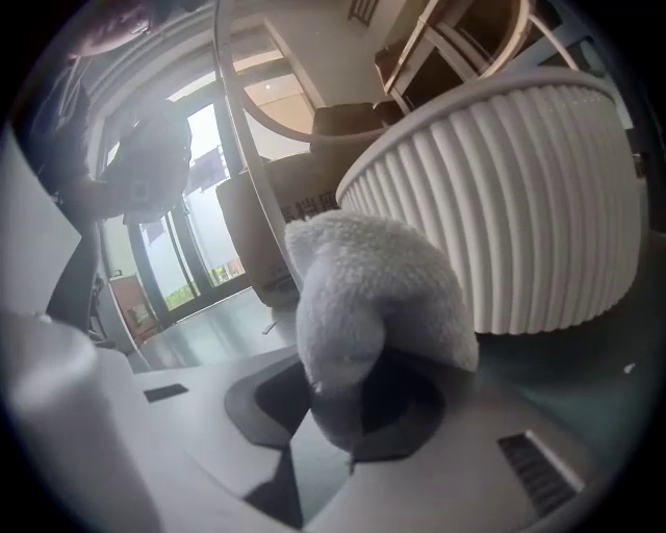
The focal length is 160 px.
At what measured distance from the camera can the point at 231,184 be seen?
17.93 inches

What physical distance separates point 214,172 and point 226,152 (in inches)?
9.71

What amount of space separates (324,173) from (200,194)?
64.60 inches

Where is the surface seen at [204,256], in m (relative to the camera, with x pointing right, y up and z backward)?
(-1.383, 0.082, -1.364)

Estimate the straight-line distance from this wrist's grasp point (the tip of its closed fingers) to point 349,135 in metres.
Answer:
0.58

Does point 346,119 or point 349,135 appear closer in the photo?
point 349,135

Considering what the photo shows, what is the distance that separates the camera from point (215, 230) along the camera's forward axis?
136.5 cm

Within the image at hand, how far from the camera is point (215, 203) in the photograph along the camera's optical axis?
1328mm

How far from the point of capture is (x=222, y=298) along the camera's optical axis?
1.41m

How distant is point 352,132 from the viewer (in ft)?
1.74

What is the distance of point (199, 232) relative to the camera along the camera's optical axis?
132.6 centimetres

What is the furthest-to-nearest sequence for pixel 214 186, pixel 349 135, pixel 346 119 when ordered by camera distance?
pixel 214 186 > pixel 346 119 > pixel 349 135

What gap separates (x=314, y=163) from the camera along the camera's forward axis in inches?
20.14

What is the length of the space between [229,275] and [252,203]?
51.31 inches

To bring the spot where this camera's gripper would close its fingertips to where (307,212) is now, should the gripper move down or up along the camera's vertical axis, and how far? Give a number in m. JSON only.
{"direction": "up", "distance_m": 0.232}

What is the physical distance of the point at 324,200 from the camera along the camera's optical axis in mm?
533

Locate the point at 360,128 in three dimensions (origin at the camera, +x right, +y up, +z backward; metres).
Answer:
(0.102, 0.573, -0.536)

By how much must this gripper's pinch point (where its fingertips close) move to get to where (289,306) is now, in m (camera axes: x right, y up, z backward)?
(-0.160, -0.098, -0.434)

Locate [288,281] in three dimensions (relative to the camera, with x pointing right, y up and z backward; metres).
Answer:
(-0.165, -0.060, -0.531)

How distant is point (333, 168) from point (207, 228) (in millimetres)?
1557

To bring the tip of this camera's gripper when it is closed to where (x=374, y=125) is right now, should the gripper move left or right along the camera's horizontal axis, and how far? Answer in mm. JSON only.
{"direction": "right", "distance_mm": 173}

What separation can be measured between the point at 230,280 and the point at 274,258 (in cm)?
126.9

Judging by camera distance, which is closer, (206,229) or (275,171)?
(275,171)

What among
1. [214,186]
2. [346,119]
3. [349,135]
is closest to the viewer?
[349,135]

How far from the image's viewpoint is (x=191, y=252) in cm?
130.1

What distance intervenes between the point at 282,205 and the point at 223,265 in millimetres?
1358
